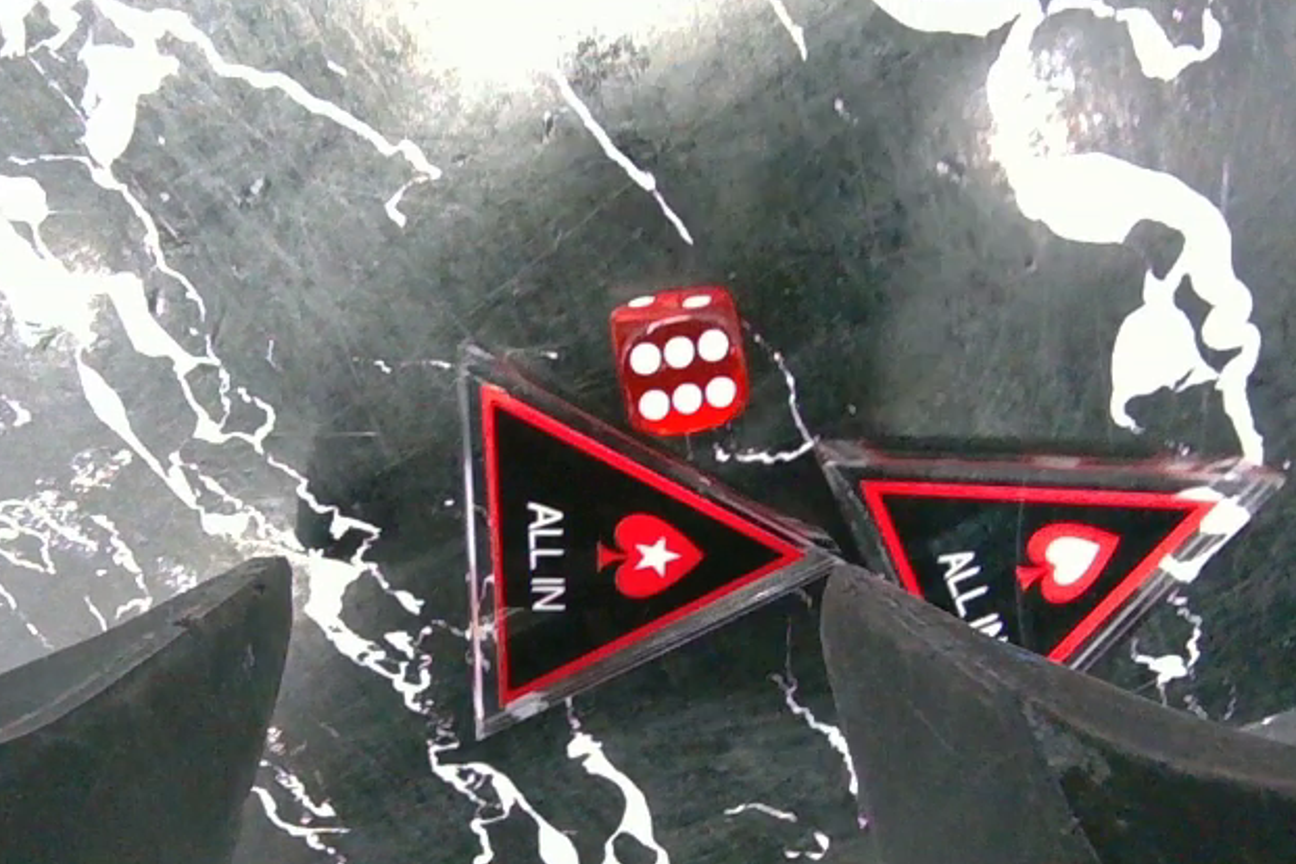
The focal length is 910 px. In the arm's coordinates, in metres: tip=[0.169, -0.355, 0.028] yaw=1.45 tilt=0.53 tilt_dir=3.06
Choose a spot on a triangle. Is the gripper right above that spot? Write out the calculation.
Triangle: pixel (629, 554)
Where the gripper would land: (551, 582)
Error right in the picture ≈ 0.013 m
Error up in the picture ≈ 0.006 m
Picture right, in the arm's axes = (cos(yaw), sin(yaw)) = (cos(1.45), sin(1.45)) = (0.121, 0.993)
Picture up, in the arm's axes = (-sin(yaw), cos(yaw)) = (-0.993, 0.121)
Move = error right * picture right + error up * picture up = 0.013 * (0.121, 0.993) + 0.006 * (-0.993, 0.121) = (-0.004, 0.014) m
Goal = tip + move = (0.169, -0.355) + (-0.004, 0.014) = (0.165, -0.341) m
Distance to move = sqrt((-0.004)^2 + 0.014^2) = 0.015 m
Lined up (within 0.02 m)? 0.015 < 0.02, so yes
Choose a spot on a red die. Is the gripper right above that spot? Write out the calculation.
Red die: pixel (677, 328)
Where the gripper would land: (551, 582)
Error right in the picture ≈ 0.018 m
Error up in the picture ≈ 0.044 m
Picture right, in the arm's axes = (cos(yaw), sin(yaw)) = (cos(1.45), sin(1.45)) = (0.121, 0.993)
Picture up, in the arm's axes = (-sin(yaw), cos(yaw)) = (-0.993, 0.121)
Move = error right * picture right + error up * picture up = 0.018 * (0.121, 0.993) + 0.044 * (-0.993, 0.121) = (-0.042, 0.023) m
Goal = tip + move = (0.169, -0.355) + (-0.042, 0.023) = (0.127, -0.332) m
Distance to move = sqrt((-0.042)^2 + 0.023^2) = 0.048 m
Lined up (within 0.02 m)? 0.048 >= 0.02, so no
